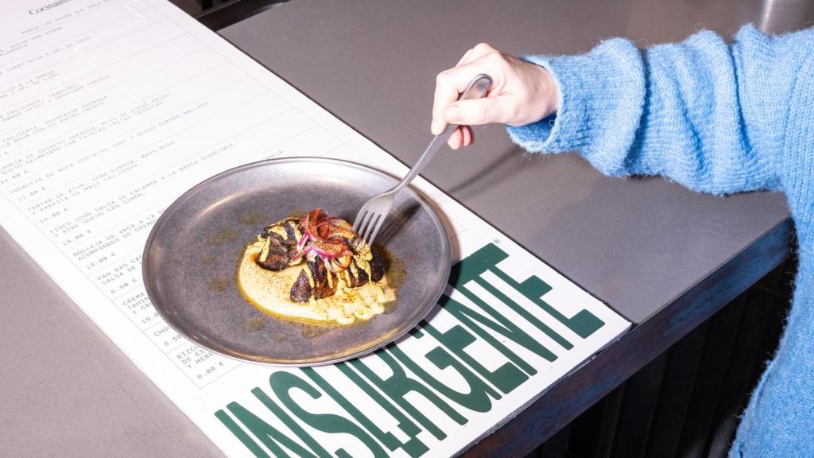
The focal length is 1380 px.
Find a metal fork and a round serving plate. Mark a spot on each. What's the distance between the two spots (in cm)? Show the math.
Metal fork: pixel (385, 198), depth: about 109.8 cm
Round serving plate: pixel (237, 223), depth: about 111.7 cm
Difference across the image: about 12.2 cm
Depth difference = 111.7 - 109.8 = 1.9 cm
Distance = sqrt(difference across the image^2 + depth difference^2) = sqrt(12.2^2 + 1.9^2) = 12.3 cm
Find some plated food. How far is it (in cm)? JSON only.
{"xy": [313, 272], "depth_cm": 104.6}
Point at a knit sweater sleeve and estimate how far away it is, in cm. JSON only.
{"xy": [674, 109], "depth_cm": 111.5}
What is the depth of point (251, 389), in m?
0.993
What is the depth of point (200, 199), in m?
1.123
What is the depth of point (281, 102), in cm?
124.6
